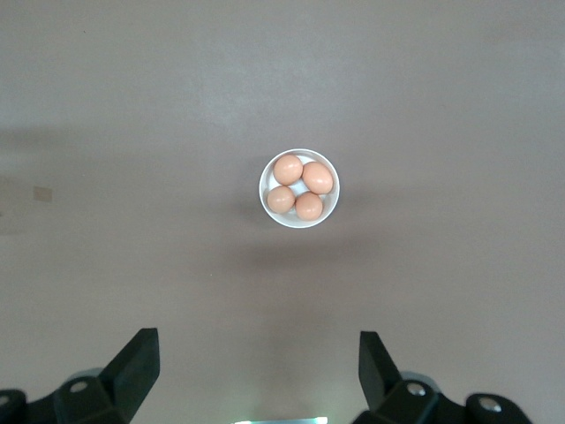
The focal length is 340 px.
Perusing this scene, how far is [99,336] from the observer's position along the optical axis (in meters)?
0.614

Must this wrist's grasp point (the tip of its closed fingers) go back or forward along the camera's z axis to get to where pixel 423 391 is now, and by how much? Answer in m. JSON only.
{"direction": "back", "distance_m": 0.062}

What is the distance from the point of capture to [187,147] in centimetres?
53.9

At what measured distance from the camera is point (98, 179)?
55.0 cm

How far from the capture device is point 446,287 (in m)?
0.596

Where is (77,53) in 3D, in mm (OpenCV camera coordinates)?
(-311, -240, 507)

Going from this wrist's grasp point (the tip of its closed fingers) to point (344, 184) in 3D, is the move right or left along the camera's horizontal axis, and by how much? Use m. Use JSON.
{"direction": "right", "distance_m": 0.108}

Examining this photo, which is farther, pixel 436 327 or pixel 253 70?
pixel 436 327

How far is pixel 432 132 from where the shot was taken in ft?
1.758

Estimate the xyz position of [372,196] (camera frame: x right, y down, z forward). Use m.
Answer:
(0.143, -0.028, 0.559)

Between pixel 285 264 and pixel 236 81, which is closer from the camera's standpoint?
pixel 236 81

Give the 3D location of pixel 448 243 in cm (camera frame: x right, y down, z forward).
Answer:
(27.7, 5.1, 57.8)

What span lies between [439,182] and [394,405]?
517 mm

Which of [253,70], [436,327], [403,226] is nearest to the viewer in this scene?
[253,70]

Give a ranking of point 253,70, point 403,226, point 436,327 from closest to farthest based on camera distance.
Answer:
point 253,70 → point 403,226 → point 436,327

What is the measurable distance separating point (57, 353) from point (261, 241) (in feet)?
1.426

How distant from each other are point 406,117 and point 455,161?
0.356 feet

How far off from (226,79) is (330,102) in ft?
0.534

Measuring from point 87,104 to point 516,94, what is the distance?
2.177 ft

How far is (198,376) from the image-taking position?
0.634 metres

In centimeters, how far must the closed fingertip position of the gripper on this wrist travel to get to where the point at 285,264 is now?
42.2

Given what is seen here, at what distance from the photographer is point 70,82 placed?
1.694ft

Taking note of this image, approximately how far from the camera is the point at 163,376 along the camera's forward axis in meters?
0.633

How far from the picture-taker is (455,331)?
616 millimetres

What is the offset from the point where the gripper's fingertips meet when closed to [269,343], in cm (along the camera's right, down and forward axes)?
(-1.6, 17.6, 45.5)

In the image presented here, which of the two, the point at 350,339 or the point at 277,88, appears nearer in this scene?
the point at 277,88

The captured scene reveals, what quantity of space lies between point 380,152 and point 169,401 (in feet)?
1.959
